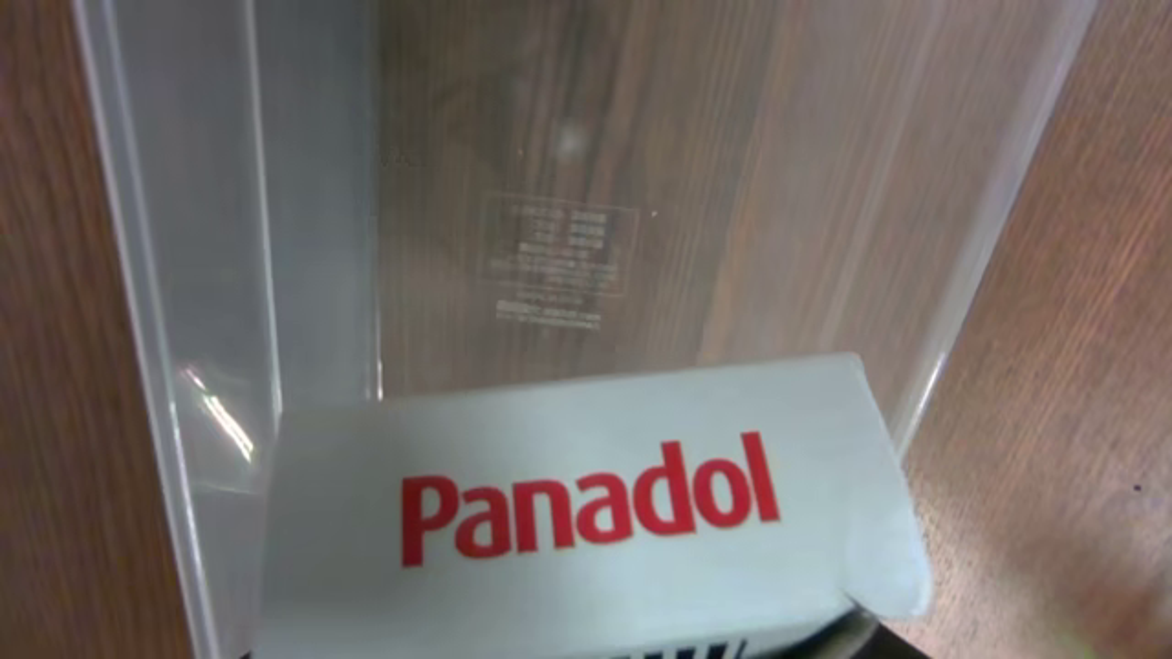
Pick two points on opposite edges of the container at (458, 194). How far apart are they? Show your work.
Physical size: about 28.7 cm
Edges: (136, 328), (958, 328)
Size in the image = 958 - 136 = 822 px
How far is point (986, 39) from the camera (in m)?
0.172
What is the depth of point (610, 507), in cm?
6.1
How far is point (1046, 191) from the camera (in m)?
0.190
